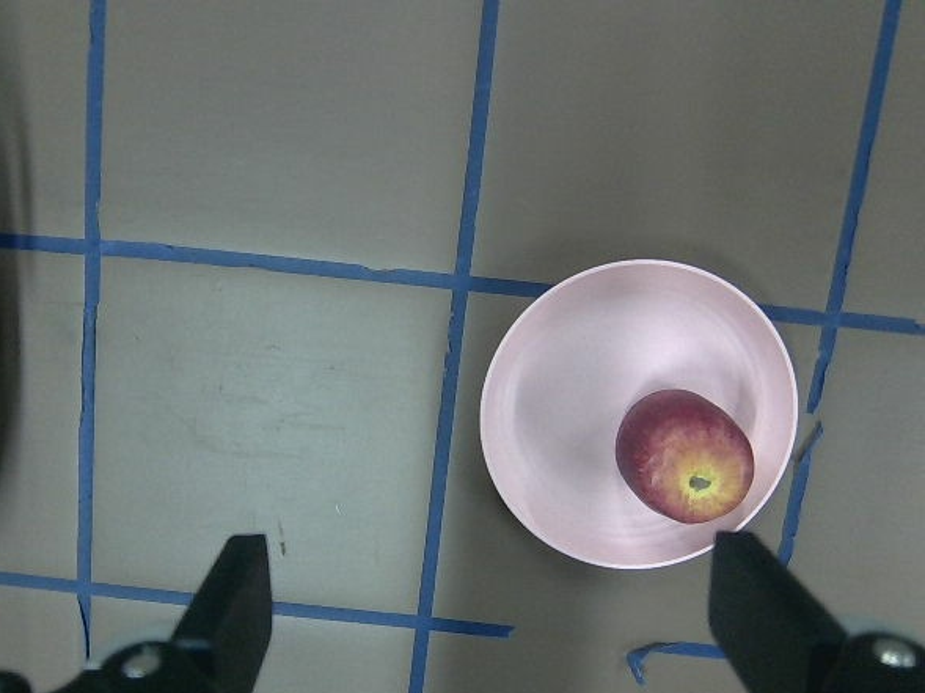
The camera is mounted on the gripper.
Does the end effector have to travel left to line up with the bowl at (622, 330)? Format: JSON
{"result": false}
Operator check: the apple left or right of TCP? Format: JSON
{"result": "right"}
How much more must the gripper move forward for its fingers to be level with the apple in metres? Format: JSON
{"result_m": 0.251}
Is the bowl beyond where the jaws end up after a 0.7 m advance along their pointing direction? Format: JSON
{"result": false}
